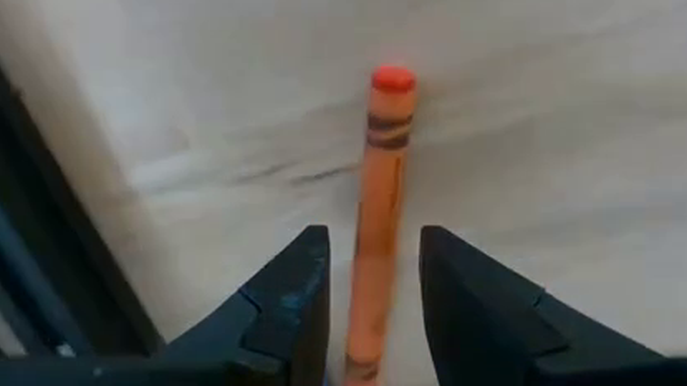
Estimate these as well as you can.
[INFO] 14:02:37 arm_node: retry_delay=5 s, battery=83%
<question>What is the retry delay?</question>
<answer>5 s</answer>
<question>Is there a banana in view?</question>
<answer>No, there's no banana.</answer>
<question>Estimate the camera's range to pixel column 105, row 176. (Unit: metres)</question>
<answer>Roughly 0.126 m.</answer>
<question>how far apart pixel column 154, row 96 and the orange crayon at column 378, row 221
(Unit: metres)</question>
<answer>Roughly 0.055 m.</answer>
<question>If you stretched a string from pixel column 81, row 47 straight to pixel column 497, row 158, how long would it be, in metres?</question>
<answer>Roughly 0.090 m.</answer>
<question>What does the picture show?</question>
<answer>An orange crayon with dark bands lies on a pale, streaked surface between two black gripper fingers.</answer>
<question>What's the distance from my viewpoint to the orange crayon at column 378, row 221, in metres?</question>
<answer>Roughly 0.117 m.</answer>
